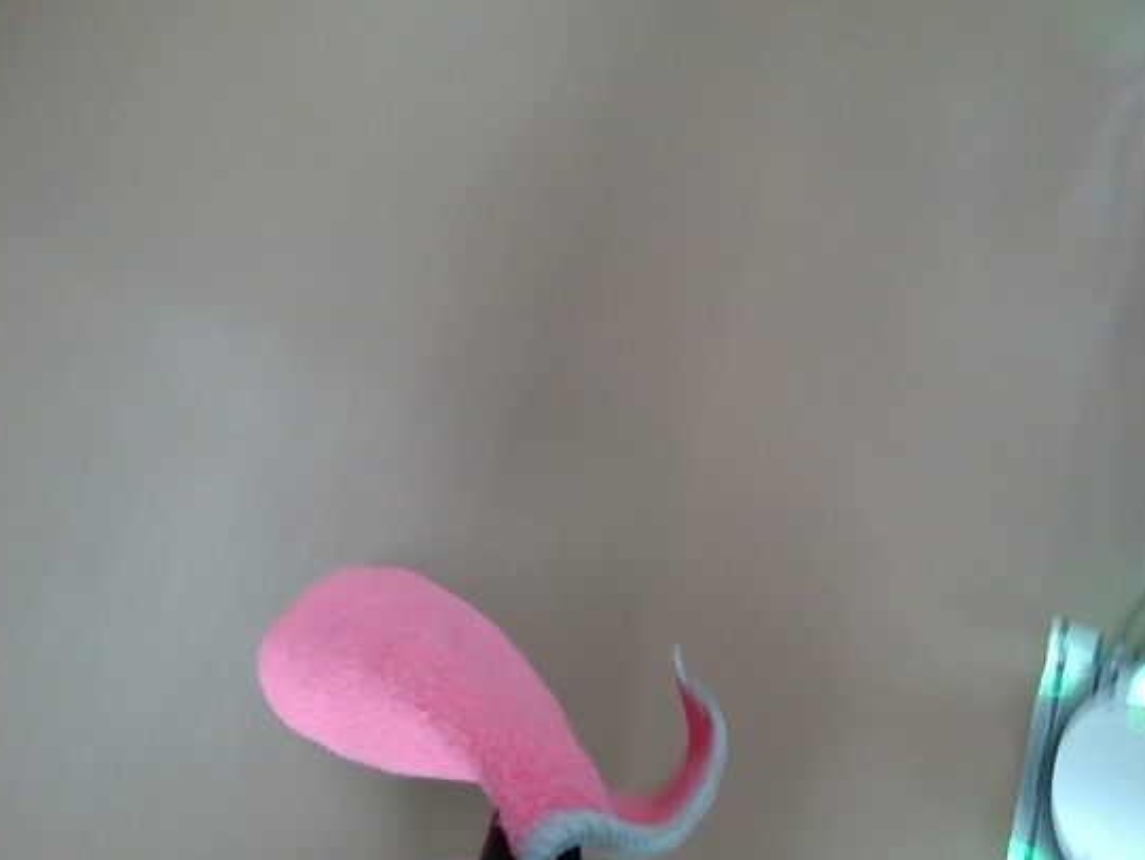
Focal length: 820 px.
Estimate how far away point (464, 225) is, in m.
0.52
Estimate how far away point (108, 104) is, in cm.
46.0
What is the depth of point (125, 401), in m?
0.45
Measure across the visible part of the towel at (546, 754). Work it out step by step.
True size ≈ 12.2 cm
Edges: (259, 663), (707, 806)
Size in the image = sqrt((707 - 259)^2 + (806 - 663)^2) = 470 px
